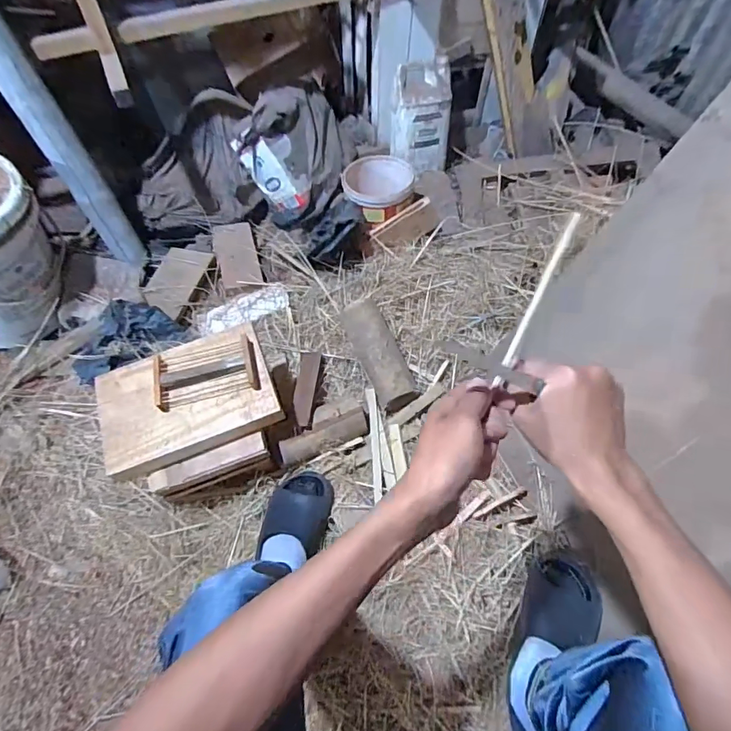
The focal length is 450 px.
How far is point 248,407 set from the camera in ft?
2.46

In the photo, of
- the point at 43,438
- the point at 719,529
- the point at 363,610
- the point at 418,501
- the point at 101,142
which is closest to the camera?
the point at 418,501

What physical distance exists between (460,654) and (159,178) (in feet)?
4.27

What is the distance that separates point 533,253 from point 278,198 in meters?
0.67

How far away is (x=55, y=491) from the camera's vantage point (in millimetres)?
851

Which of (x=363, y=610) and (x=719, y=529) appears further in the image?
(x=363, y=610)

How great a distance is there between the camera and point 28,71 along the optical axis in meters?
0.83

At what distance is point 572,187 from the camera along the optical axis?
3.740ft

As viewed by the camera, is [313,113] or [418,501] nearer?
[418,501]

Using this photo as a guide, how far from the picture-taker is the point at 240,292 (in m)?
1.09

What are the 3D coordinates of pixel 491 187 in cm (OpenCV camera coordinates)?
(34.4, -48.6, 122.1)

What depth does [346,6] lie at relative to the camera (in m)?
1.19

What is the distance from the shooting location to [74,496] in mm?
849

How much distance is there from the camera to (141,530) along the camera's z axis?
0.83 meters

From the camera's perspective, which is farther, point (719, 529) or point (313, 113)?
point (313, 113)

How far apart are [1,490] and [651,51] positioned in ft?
6.67

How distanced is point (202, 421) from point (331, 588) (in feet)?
1.69

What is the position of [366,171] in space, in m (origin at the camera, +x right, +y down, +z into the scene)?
(0.002, -0.502, 1.158)

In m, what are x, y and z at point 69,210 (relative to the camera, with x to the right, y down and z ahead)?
(-0.793, -0.414, 1.201)

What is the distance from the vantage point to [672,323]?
2.003ft

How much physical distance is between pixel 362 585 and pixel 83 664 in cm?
69.3

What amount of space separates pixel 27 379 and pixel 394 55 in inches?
45.28

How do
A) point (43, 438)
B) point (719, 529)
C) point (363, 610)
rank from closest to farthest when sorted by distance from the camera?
point (719, 529) < point (363, 610) < point (43, 438)
